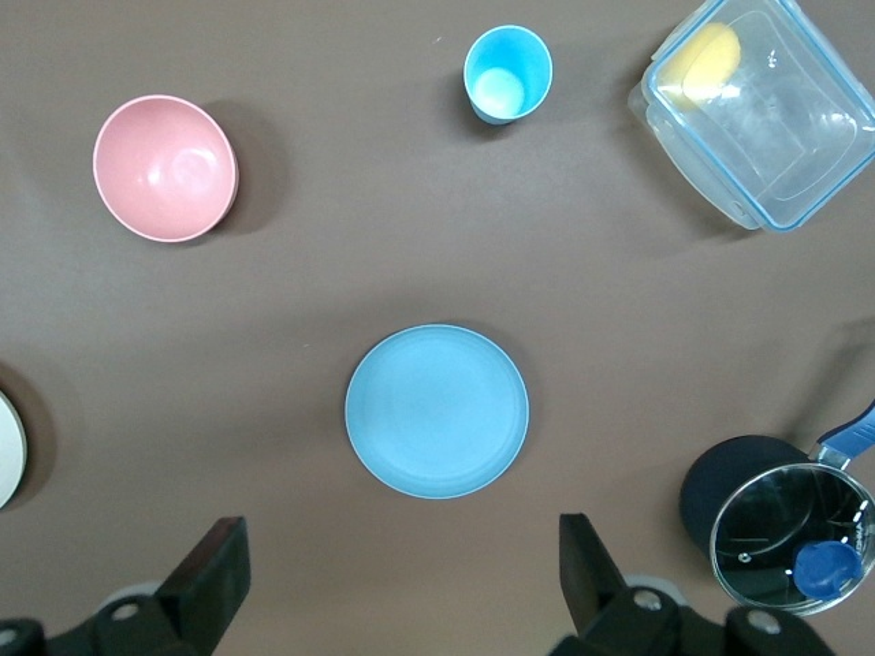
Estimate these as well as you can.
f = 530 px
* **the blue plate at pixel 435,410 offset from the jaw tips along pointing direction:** 42.7 centimetres.
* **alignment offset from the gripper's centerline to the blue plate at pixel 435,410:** 0.9 centimetres right / 8.1 centimetres down.
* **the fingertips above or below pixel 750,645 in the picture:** Above.
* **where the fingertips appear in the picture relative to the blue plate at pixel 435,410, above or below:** Below.
